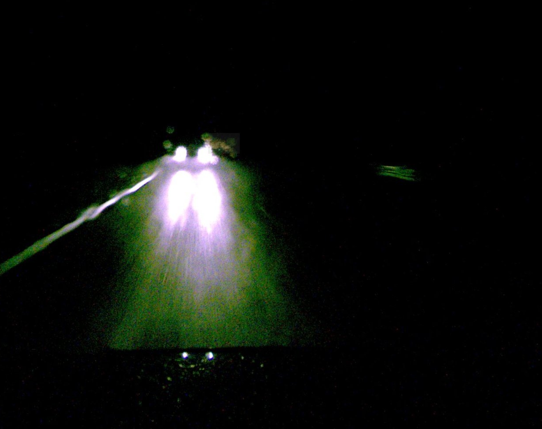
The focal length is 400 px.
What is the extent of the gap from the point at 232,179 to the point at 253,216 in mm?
8424

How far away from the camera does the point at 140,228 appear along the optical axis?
779 cm

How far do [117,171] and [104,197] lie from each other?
23.0 ft

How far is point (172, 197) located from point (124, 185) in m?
3.01

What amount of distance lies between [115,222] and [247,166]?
17.5m

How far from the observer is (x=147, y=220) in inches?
343

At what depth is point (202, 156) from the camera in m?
25.7

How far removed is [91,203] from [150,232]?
10.3 feet

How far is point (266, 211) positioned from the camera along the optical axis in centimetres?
1001

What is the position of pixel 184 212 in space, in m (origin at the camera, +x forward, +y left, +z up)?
(9.43, 2.03, 0.00)

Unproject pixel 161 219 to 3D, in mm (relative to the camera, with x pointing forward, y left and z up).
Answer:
(8802, 2405, -141)

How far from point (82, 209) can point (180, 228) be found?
9.47 ft

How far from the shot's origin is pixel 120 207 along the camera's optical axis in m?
10.3

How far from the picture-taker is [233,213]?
32.1 ft

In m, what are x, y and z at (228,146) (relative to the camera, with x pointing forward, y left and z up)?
(64.12, 6.60, 10.80)

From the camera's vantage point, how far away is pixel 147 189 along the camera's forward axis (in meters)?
14.2

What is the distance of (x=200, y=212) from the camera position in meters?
9.74

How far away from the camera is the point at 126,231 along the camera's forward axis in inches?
295
